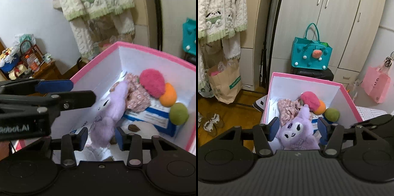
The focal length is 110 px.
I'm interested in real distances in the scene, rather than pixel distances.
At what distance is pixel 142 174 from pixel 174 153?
2.8 cm

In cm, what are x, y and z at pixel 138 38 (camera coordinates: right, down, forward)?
(40.9, -60.9, 97.9)

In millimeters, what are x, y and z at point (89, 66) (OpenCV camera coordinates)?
(-16, -62, 213)

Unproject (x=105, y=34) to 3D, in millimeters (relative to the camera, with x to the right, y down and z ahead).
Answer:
(76, -745, 1164)

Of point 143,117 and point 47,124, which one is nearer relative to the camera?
point 47,124

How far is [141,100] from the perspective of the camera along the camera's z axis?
0.636 feet

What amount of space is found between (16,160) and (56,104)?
0.052 m

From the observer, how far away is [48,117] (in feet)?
0.220

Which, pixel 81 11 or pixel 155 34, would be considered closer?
pixel 81 11

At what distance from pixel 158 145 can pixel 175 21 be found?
88.9 cm

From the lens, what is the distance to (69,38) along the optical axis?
4.033ft

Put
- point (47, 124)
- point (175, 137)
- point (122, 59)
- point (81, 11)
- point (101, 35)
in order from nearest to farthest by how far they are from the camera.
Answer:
point (47, 124) < point (175, 137) < point (122, 59) < point (81, 11) < point (101, 35)

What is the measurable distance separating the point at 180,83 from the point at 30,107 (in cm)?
24.7

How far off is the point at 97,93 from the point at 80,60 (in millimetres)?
1329

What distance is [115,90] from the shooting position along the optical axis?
0.606 ft

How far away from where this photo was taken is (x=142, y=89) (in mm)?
203

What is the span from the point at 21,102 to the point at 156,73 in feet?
0.675

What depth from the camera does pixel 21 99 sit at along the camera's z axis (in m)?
0.070

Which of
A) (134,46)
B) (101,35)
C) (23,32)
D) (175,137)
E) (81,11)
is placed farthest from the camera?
(101,35)

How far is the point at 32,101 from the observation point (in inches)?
2.82

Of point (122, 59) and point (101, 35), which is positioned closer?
point (122, 59)

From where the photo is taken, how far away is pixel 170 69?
0.183 m

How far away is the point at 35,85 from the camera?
0.461 ft
